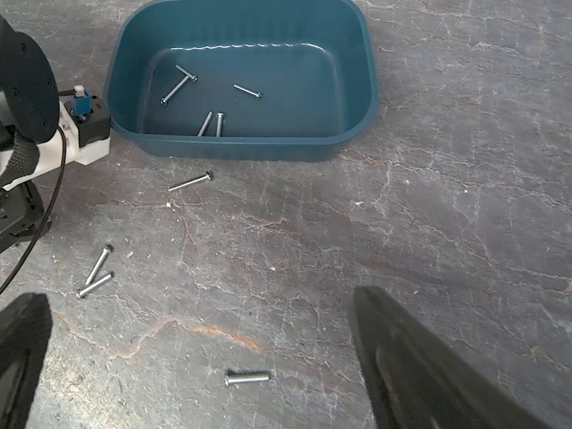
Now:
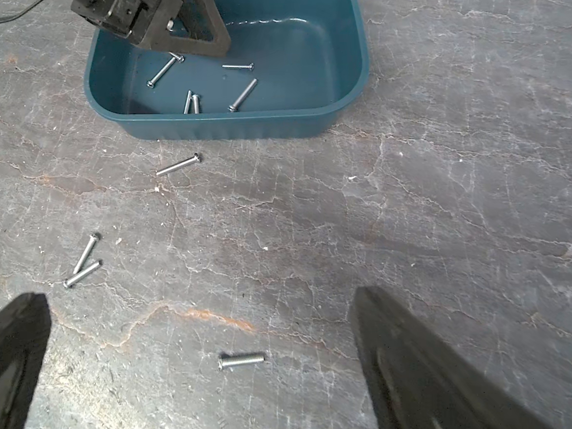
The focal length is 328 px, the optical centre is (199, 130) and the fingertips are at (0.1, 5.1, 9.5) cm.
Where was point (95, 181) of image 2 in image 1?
[108, 193]
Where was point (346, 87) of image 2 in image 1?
[356, 117]
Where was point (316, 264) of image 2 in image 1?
[322, 287]
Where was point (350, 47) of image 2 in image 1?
[360, 77]
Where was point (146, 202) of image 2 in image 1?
[157, 217]
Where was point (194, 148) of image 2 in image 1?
[205, 166]
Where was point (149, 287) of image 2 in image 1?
[159, 301]
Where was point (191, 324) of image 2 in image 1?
[198, 339]
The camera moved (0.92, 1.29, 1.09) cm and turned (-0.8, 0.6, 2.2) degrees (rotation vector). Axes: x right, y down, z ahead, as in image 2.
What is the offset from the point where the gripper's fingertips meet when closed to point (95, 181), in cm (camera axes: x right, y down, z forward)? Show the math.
Same point in image 1: (108, 193)
Lens distortion: small
With the camera's turn undone = (108, 193) rotated by (0.8, -0.6, -2.2) degrees = (107, 192)
Parallax in x = 107 - 95 = 12 px
Pixels from centre = 107 - 199 = -92 px
Depth = (focal length × move right - pixels from centre × move ahead) / parallax = (328 × 0.92 - (-92) × 1.09) / 12 = (301.76 - (-100.28)) / 12 = 402.04 / 12 = 33.5 cm
Right of the camera ≈ -10.6 cm
Down from the camera ≈ 4.8 cm
Offset = (right, down, depth) - fingertips = (-10.6, 4.8, 33.5) - (0.1, 5.1, 9.5) = (-10.7, -0.3, 24.0) cm
Between the fingers? no
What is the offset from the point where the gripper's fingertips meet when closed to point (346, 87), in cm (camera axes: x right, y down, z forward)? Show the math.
Same point in image 1: (356, 117)
Lens distortion: small, but non-square pixels can throw off triangulation
Depth ≈ 29.5 cm
Right of the camera ≈ 13.2 cm
Down from the camera ≈ -3.6 cm
Offset = (right, down, depth) - fingertips = (13.2, -3.6, 29.5) - (0.1, 5.1, 9.5) = (13.1, -8.7, 20.0) cm
Between the fingers? no
